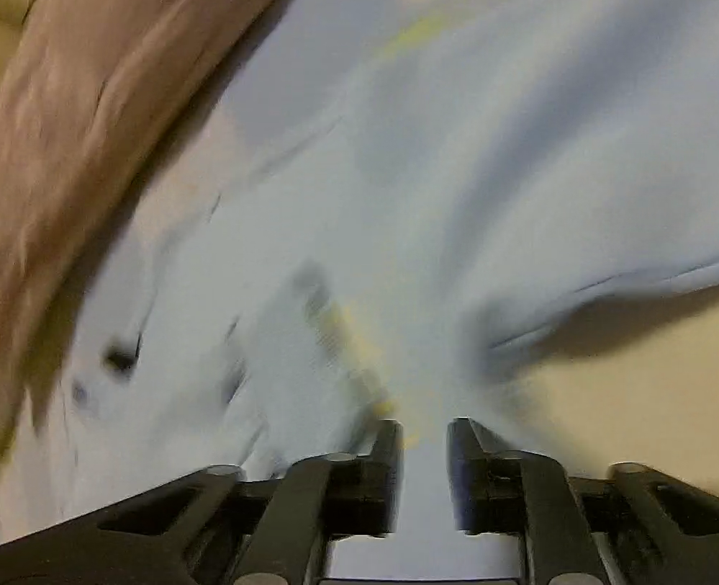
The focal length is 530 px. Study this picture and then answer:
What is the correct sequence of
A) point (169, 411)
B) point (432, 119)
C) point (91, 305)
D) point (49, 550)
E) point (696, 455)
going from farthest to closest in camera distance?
point (91, 305) > point (169, 411) > point (432, 119) > point (696, 455) > point (49, 550)

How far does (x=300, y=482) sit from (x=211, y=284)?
25.0 centimetres

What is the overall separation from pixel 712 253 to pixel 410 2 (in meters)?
0.22

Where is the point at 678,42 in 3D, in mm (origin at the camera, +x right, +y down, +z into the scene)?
(115, -94, 156)

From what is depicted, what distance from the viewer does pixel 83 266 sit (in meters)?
0.49

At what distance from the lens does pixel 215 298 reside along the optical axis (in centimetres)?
31.7

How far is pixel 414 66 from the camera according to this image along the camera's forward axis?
253 mm

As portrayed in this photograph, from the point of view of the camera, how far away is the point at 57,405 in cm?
47.7

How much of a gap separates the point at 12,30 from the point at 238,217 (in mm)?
1603

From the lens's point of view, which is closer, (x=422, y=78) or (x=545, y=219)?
(x=545, y=219)

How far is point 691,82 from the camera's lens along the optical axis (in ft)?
0.50

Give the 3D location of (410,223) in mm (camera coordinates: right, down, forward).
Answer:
(21, -29, 221)

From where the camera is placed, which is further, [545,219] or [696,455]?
[545,219]

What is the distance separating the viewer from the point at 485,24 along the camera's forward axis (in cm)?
23.3

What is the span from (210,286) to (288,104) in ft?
0.40

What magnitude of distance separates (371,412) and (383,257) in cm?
6.5

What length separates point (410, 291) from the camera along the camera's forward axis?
0.21m

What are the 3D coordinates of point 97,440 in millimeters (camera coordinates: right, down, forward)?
(-218, 120, 393)

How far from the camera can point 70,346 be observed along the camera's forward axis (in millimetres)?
477

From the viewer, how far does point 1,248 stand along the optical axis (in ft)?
1.42

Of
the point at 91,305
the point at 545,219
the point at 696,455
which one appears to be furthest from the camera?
the point at 91,305

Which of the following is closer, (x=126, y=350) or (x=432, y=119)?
(x=432, y=119)

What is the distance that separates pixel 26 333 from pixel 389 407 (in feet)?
1.59
